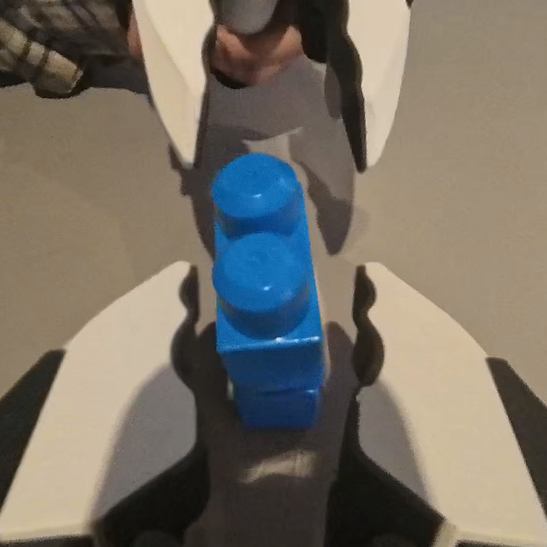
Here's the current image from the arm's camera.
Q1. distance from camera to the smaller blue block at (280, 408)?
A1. 16.9 cm

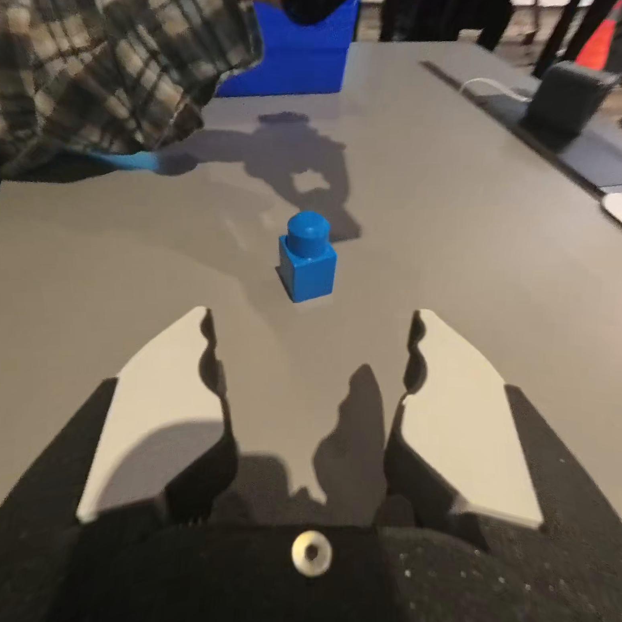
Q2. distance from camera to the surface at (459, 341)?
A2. 10.4 cm

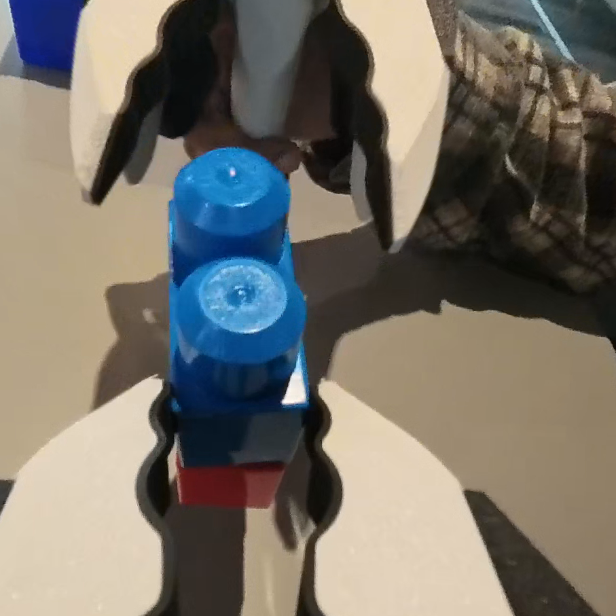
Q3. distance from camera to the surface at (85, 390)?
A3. 25.6 cm

